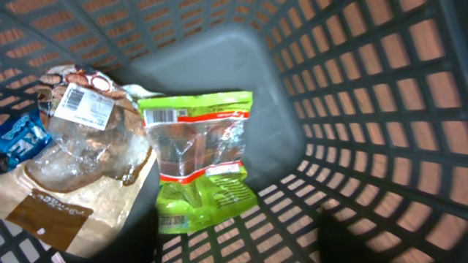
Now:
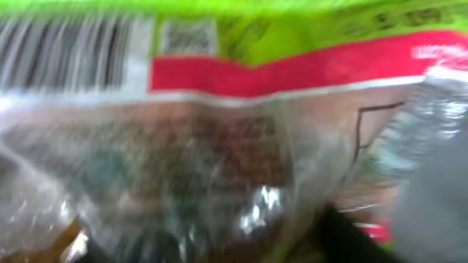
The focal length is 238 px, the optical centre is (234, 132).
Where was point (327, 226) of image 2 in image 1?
on the gripper
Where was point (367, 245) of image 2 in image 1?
on the gripper
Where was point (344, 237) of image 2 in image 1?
on the gripper
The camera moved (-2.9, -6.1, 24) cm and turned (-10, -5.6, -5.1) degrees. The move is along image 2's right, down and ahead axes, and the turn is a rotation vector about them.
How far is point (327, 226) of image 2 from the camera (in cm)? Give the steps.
Match in image 1: it moves with the camera, so can't triangulate
Depth ~ 7.6 cm
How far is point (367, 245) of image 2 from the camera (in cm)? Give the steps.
Match in image 1: it moves with the camera, so can't triangulate
Depth ~ 5.9 cm
